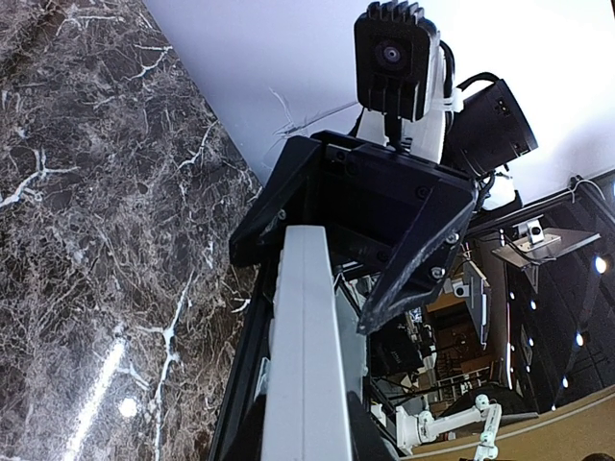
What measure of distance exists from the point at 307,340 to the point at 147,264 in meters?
0.31

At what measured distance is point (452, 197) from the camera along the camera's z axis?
0.14 metres

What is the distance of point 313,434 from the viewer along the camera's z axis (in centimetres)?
6.3

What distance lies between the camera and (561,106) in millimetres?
554

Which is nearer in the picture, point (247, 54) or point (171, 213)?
point (171, 213)

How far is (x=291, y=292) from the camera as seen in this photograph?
111 millimetres

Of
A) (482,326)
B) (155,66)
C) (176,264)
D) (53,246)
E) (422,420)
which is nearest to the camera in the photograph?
(53,246)

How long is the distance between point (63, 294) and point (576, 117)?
98.1 cm

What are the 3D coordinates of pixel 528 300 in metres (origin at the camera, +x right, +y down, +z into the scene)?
(3.679, 1.096, 4.332)

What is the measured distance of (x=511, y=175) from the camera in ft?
2.22

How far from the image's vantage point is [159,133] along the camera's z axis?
43.1cm

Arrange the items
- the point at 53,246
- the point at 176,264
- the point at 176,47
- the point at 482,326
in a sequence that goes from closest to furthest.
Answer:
1. the point at 53,246
2. the point at 176,264
3. the point at 176,47
4. the point at 482,326

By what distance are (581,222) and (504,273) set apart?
4.90 m

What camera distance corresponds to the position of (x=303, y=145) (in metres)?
0.17

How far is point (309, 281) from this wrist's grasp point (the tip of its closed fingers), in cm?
4.4

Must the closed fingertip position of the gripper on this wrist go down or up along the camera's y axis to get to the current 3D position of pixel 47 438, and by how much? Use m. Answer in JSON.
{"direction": "down", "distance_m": 0.108}

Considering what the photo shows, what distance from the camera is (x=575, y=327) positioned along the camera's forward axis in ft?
10.87

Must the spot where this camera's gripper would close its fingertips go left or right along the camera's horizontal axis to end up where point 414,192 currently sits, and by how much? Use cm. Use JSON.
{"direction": "right", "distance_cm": 5.7}

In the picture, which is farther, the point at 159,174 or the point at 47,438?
the point at 159,174

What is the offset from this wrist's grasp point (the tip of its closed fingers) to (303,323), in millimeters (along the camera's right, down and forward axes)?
(-1, -26, 5)

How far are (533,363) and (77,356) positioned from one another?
5.82m

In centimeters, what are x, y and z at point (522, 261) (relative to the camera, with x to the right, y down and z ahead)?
(53.6, 7.2, 66.8)

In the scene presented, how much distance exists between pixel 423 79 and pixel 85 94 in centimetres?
37.7

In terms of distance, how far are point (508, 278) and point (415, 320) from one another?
2348 mm

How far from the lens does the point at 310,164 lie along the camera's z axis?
0.556ft

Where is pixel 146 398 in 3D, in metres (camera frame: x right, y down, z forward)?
(-0.153, 0.166, 0.277)

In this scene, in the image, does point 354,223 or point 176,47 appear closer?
point 354,223
